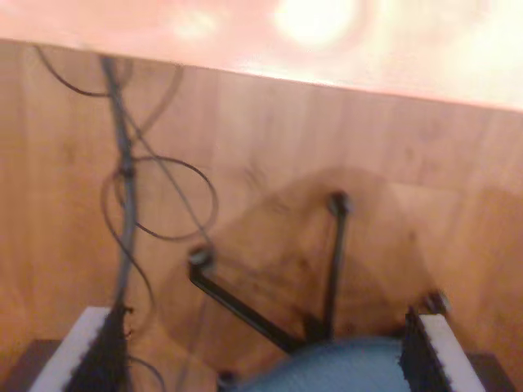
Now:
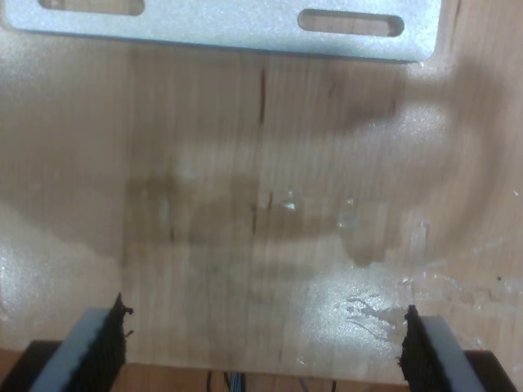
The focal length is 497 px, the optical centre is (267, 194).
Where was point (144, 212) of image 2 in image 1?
out of view
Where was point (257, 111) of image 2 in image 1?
out of view
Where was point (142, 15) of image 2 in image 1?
out of view
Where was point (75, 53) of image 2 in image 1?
out of view
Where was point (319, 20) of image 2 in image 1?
out of view
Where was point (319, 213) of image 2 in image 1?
out of view
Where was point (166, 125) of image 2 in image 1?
out of view
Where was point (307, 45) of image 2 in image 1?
out of view
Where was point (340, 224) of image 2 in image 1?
out of view
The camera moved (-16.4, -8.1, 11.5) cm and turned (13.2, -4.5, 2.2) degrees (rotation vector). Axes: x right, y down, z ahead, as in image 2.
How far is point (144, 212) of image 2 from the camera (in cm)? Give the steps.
Same point in image 1: out of view, so can't triangulate
Depth by eye ≈ 16.3 cm
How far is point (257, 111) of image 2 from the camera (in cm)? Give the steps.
Same point in image 1: out of view, so can't triangulate
Depth by eye ≈ 15.7 cm
